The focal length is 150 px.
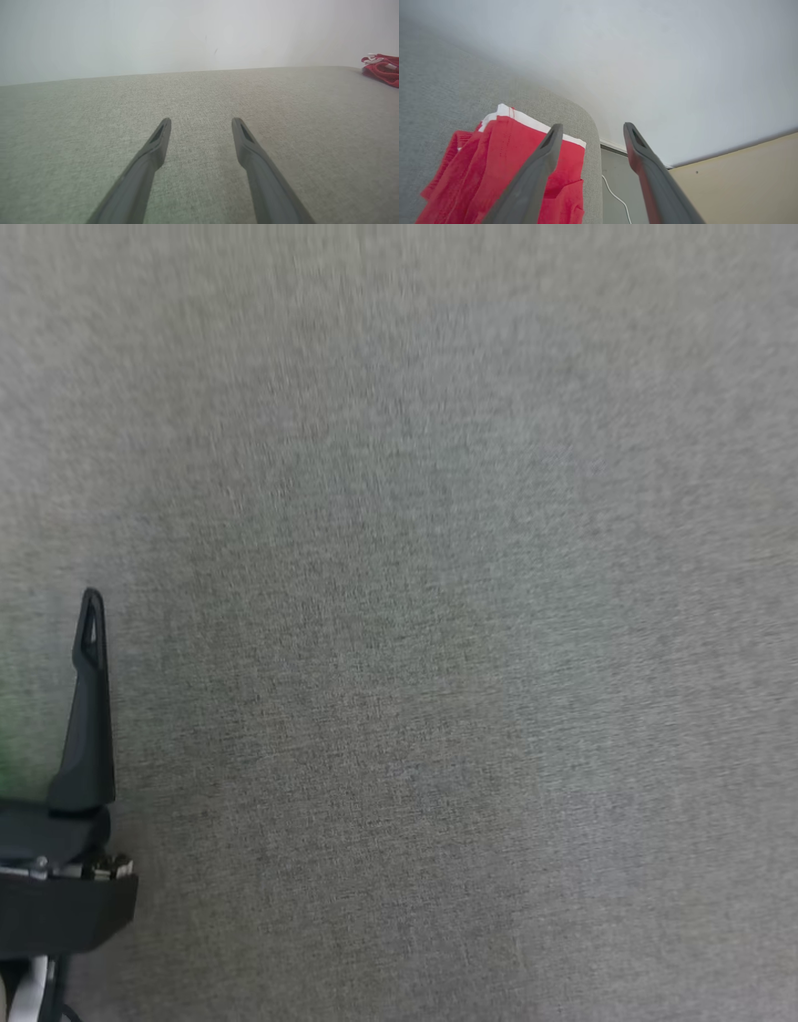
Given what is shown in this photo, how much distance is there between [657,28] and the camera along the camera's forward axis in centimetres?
30.5

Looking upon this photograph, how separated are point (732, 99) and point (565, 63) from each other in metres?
0.493

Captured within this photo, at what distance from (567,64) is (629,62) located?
0.151m

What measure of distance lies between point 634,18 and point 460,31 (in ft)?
1.183

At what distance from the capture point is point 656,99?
1.478 feet

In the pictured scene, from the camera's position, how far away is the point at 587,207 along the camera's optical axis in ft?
0.739

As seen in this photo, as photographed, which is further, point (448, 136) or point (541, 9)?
point (541, 9)

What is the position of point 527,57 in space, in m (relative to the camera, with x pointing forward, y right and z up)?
(0.354, -0.166, 0.153)

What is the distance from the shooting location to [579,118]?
0.319 metres

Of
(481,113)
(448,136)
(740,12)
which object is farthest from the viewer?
(740,12)

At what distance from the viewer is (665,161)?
759 millimetres

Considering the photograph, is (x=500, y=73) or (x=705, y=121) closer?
(x=500, y=73)

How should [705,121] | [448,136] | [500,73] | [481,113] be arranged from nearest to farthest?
[448,136] → [481,113] → [500,73] → [705,121]

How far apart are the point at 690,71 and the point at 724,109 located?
221 mm

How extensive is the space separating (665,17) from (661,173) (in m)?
0.332

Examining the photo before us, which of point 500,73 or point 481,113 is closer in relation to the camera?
point 481,113

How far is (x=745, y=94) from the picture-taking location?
0.431 m

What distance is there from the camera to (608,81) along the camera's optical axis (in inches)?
15.88

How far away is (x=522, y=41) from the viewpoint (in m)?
0.324

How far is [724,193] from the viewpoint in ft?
2.186

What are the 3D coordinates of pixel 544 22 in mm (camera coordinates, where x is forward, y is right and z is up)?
(297, -106, 199)

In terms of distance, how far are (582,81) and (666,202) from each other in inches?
14.92

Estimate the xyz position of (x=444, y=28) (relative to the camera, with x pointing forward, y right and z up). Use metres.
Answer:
(0.299, -0.321, 0.198)
